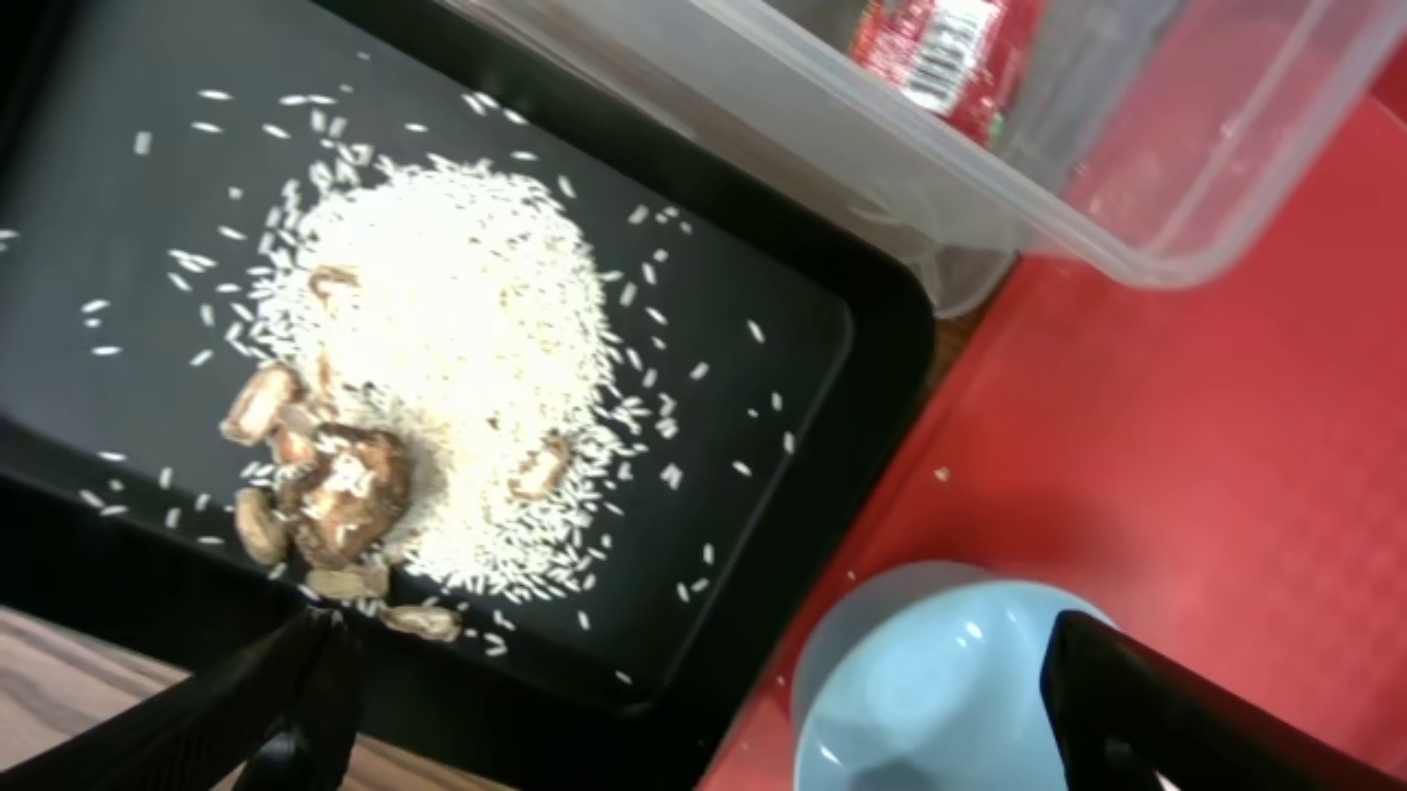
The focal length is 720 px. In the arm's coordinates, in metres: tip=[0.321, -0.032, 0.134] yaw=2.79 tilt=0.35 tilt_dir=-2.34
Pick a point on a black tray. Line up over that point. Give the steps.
Black tray: pixel (530, 717)
Where the gripper would land: (638, 441)
Gap right in the picture ~ -0.036 m
Gap up in the picture ~ -0.092 m
Picture right, in the arm's axes = (cos(yaw), sin(yaw)) = (cos(2.79), sin(2.79)) = (-0.939, 0.344)
Picture up, in the arm's axes = (-sin(yaw), cos(yaw)) = (-0.344, -0.939)
Move = gap right * picture right + gap up * picture up = -0.036 * (-0.939, 0.344) + (-0.092) * (-0.344, -0.939) = (0.065, 0.074) m
Goal = tip + move = (0.321, -0.032) + (0.065, 0.074) = (0.386, 0.042) m
Length of the move = sqrt(0.065**2 + 0.074**2) = 0.098 m
Lined up before moving (within 0.02 m)? 0.098 >= 0.02, so no
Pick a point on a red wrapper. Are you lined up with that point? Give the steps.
Red wrapper: pixel (946, 47)
Where the gripper would land: (638, 441)
Gap right in the picture ~ 0.092 m
Gap up in the picture ~ 0.122 m
Picture right, in the arm's axes = (cos(yaw), sin(yaw)) = (cos(2.79), sin(2.79)) = (-0.939, 0.344)
Picture up, in the arm's axes = (-sin(yaw), cos(yaw)) = (-0.344, -0.939)
Move = gap right * picture right + gap up * picture up = 0.092 * (-0.939, 0.344) + 0.122 * (-0.344, -0.939) = (-0.128, -0.083) m
Goal = tip + move = (0.321, -0.032) + (-0.128, -0.083) = (0.193, -0.115) m
Length of the move = sqrt((-0.128)**2 + (-0.083)**2) = 0.153 m
Lined up (within 0.02 m)? 0.153 >= 0.02, so no
